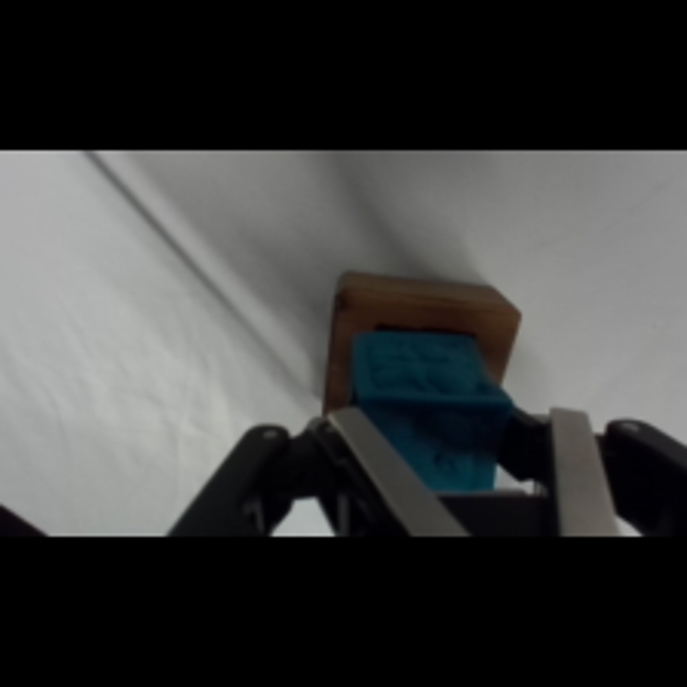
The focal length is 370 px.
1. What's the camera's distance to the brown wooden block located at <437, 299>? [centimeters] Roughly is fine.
17 centimeters
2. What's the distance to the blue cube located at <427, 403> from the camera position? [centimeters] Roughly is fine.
12 centimeters
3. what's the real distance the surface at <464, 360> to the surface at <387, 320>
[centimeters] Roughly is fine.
4 centimeters
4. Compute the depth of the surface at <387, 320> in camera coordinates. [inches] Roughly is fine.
7 inches
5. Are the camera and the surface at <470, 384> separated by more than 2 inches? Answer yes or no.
yes
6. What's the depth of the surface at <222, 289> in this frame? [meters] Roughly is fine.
0.22 meters
